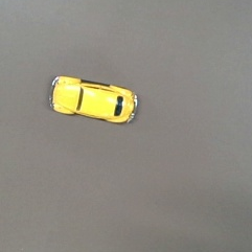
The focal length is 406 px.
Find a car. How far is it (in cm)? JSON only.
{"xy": [94, 99], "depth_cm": 50.1}
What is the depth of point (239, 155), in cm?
53.8
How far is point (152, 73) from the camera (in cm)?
53.1
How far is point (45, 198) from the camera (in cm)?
55.8
